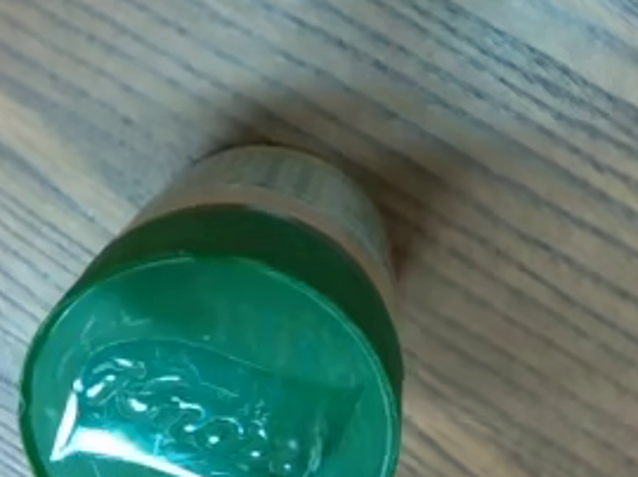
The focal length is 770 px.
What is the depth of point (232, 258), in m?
0.12
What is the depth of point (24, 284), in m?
0.21
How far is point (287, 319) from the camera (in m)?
0.12
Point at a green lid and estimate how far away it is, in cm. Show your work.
Pixel: (213, 367)
Endpoints: (22, 390), (397, 401)
Apparent span = √((397 - 22)² + (401 - 390)²) = 375 px
Actual span ≈ 6.1 cm
Distance = focal length × actual span / apparent span = 770 × 6.1 / 375 = 12.5 cm
